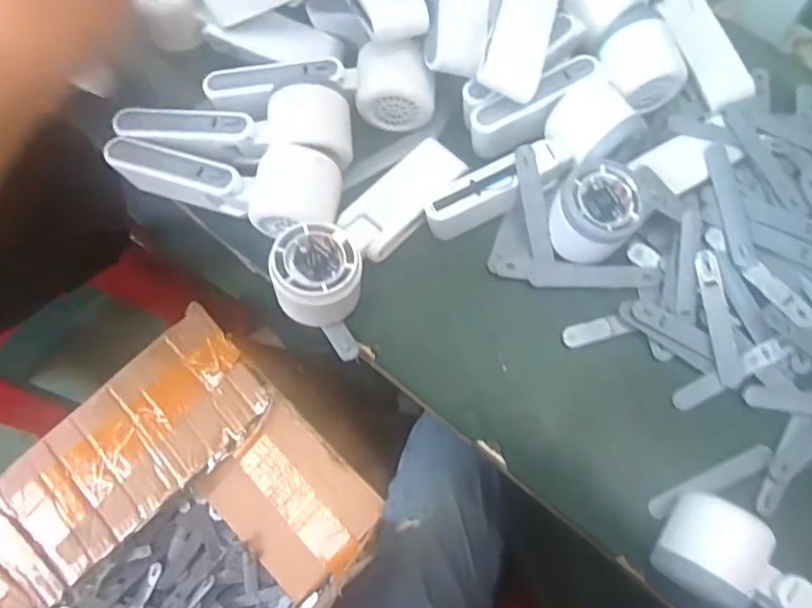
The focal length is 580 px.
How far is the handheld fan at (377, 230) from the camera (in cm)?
40.4
